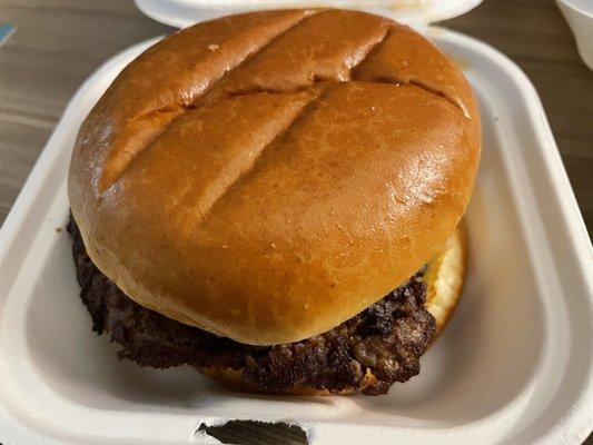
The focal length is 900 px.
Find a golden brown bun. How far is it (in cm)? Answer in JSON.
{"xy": [275, 170], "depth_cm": 24.2}
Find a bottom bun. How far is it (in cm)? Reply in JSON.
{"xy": [437, 305], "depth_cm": 29.0}
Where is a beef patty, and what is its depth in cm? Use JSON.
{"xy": [268, 365], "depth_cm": 25.5}
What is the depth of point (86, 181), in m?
0.258
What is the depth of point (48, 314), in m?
0.280
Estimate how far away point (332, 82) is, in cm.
26.9
